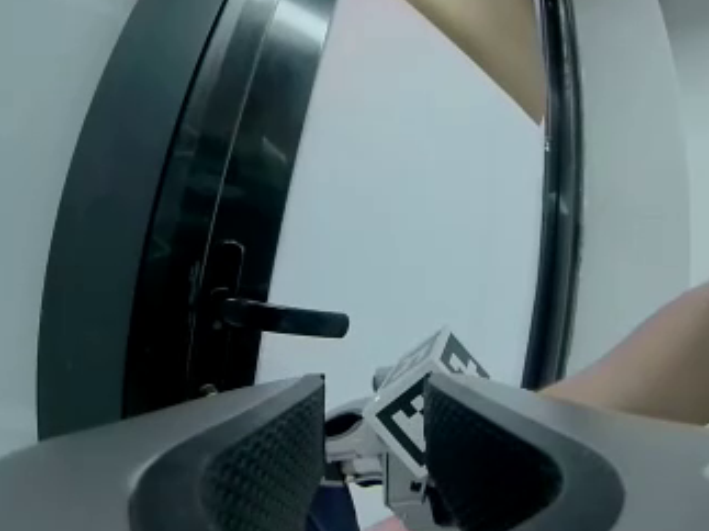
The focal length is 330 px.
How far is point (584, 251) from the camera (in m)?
0.801
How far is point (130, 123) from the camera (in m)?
0.193
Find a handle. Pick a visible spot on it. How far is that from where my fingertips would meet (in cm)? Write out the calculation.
Where the fingertips would meet: at (390, 378), depth ~ 11.0 cm
Handle: at (277, 321), depth ~ 26.9 cm
Forward = object depth - fingertip depth = 26.9 - 11.0 = 15.9 cm
Right of the fingertips ~ -8.4 cm
Down from the fingertips ~ 2.7 cm
Total distance = sqrt(forward**2 + right**2 + down**2) = sqrt(15.9**2 + (-8.4)**2 + 2.7**2) = 18.2 cm
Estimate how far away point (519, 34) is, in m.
0.684
